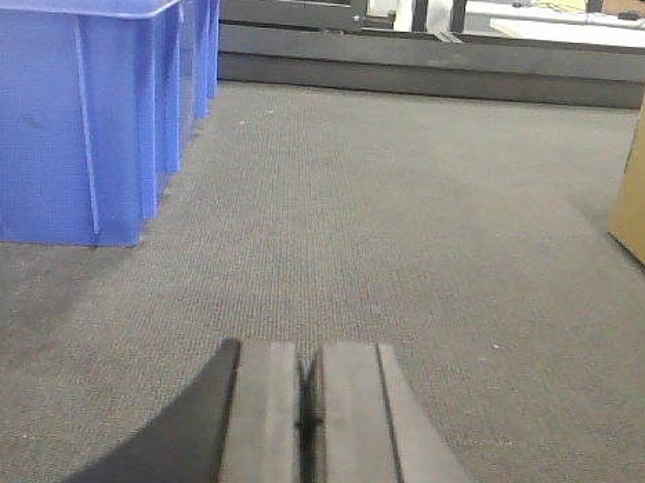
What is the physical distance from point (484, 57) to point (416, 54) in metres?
0.106

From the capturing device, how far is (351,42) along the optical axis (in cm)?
110.0

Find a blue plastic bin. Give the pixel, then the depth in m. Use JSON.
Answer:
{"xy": [18, 94], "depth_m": 0.405}

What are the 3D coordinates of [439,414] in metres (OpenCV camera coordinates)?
(0.058, 0.086, 0.340)

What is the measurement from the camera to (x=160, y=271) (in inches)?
17.30

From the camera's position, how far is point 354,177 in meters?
0.658

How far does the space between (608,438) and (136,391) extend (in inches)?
8.79

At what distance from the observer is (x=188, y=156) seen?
67.8 cm

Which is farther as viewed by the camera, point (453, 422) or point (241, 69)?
point (241, 69)

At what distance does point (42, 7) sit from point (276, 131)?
42.8 cm

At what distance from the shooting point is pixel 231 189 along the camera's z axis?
23.45 inches

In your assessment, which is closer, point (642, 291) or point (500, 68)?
point (642, 291)

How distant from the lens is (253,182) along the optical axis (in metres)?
0.620

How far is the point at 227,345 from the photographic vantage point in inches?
4.27

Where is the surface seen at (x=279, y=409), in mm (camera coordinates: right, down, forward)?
(-6, 22, 91)

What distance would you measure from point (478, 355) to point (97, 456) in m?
0.206

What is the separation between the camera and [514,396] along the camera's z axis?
35.1 cm

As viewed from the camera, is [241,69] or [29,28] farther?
[241,69]
